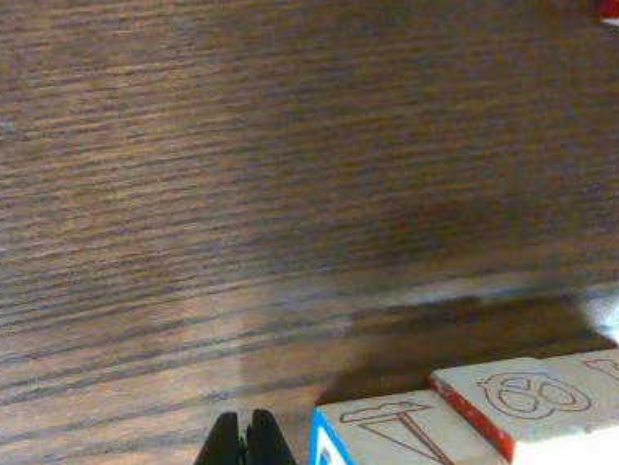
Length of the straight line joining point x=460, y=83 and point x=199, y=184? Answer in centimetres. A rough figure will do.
approx. 6 centimetres
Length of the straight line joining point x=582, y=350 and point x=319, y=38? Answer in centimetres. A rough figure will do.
approx. 11 centimetres
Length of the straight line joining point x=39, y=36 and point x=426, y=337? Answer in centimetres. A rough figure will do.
approx. 10 centimetres
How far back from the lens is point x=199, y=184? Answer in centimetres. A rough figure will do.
approx. 10 centimetres
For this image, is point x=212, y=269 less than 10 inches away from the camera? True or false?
true
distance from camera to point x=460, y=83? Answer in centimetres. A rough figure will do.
approx. 12 centimetres
